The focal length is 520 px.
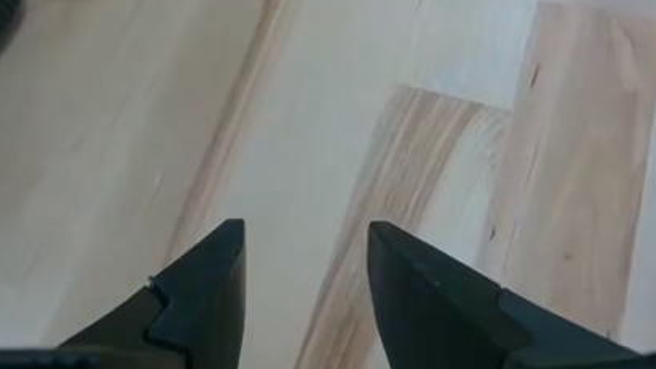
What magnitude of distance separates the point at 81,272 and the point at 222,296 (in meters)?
0.130

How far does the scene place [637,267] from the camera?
7.05 inches

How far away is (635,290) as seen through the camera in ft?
0.580

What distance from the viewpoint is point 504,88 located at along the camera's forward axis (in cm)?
19.9

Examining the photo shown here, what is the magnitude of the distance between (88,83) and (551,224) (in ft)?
0.598

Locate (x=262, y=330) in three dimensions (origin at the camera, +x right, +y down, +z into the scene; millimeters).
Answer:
(-22, 48, 174)

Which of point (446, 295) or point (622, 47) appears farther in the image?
point (622, 47)

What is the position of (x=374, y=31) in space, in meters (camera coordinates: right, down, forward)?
(0.018, -0.061, 0.209)

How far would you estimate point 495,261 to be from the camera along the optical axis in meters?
0.180

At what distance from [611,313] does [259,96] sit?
0.137 meters

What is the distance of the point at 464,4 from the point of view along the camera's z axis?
211 millimetres

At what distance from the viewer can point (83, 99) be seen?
0.203 meters

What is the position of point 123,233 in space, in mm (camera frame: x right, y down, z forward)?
(-75, 18, 185)

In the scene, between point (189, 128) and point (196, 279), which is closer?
point (196, 279)

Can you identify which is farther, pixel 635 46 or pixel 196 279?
pixel 635 46

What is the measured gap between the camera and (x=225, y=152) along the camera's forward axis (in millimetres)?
194

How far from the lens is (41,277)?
180 mm

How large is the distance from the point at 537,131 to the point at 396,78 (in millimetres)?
53

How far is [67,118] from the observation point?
0.200 meters

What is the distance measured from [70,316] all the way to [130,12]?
0.128 m

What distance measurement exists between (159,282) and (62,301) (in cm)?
12.7
